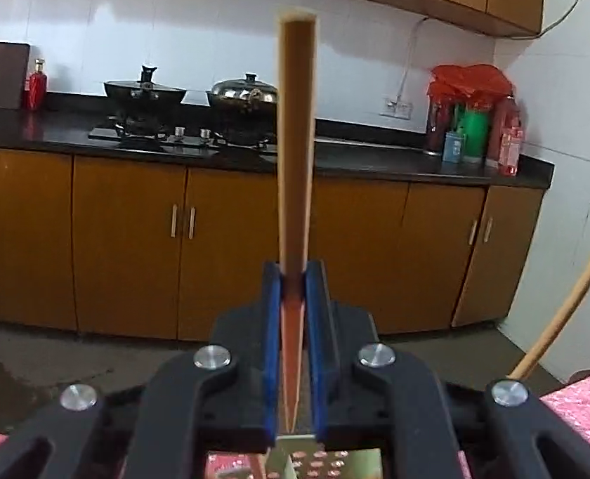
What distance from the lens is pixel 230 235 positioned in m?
1.45

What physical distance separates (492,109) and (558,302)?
966 millimetres

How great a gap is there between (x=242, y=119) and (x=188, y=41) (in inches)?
19.83

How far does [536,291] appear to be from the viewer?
179.9cm

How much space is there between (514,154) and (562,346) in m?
0.90

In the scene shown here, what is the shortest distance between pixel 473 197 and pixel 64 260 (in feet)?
5.12

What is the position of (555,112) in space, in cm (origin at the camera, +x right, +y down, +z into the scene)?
(121.0, -54.1, 166.8)

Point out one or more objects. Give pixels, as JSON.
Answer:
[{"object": "wooden chopstick", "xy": [296, 146]}]

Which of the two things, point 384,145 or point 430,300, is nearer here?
point 430,300

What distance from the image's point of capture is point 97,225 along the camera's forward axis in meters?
1.32

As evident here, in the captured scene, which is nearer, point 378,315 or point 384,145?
point 378,315

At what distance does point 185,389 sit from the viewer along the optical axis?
7.3 cm

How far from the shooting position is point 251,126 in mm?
1569

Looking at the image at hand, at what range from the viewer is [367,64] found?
190.9cm

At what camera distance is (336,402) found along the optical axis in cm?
7.7

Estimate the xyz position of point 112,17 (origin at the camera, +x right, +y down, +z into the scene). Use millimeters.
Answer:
(-796, -925, 1549)

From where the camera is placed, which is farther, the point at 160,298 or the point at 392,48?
the point at 392,48

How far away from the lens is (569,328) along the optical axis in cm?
158.8
